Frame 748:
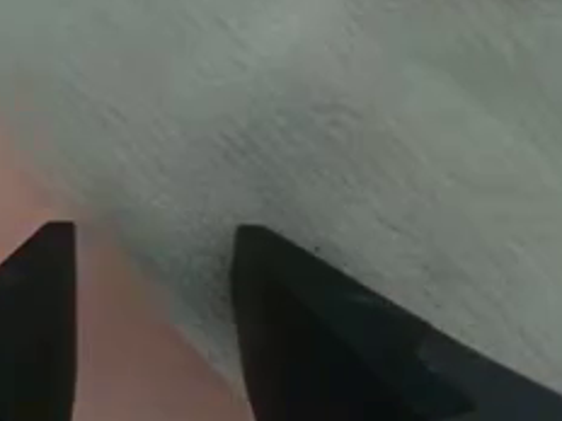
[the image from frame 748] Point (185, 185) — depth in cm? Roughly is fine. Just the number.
12
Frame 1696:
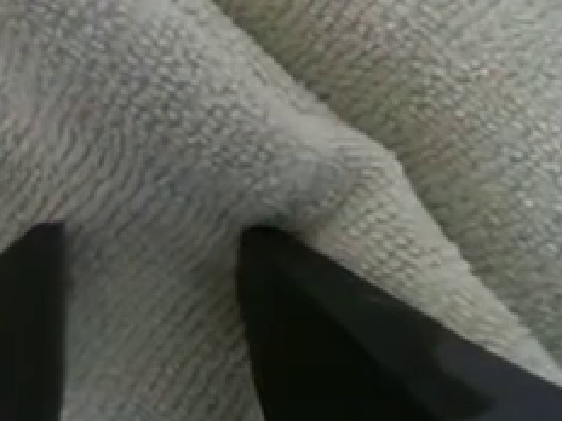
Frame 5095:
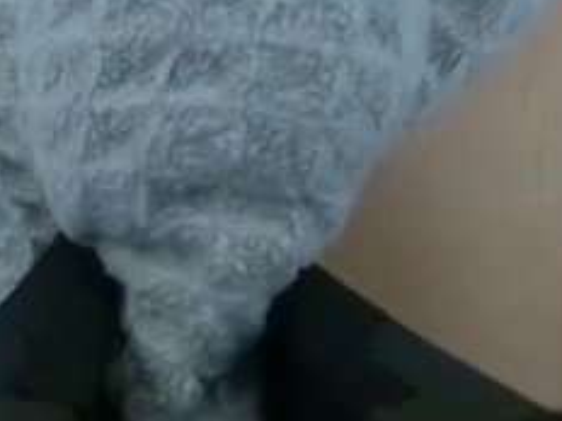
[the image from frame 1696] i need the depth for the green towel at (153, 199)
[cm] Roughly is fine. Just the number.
10
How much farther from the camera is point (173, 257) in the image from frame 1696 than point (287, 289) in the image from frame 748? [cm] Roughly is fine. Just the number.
2
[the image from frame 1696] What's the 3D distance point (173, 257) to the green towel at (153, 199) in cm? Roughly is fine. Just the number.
1
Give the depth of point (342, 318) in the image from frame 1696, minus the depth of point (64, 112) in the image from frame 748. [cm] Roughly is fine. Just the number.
-3
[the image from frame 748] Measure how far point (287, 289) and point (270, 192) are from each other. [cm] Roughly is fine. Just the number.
3
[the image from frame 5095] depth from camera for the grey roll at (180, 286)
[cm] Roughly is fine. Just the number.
8
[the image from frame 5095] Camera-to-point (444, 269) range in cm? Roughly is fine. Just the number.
11
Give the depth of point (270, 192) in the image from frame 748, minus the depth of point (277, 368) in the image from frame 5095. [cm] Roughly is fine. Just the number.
4
